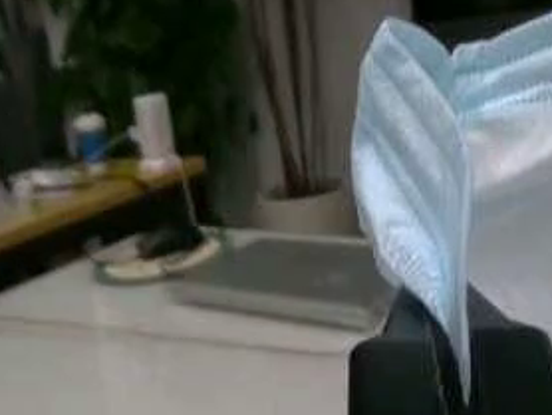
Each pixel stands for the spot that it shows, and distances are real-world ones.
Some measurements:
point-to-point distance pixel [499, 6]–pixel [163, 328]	1.87 m
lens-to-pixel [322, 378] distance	0.54 m
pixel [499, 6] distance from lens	2.22 m
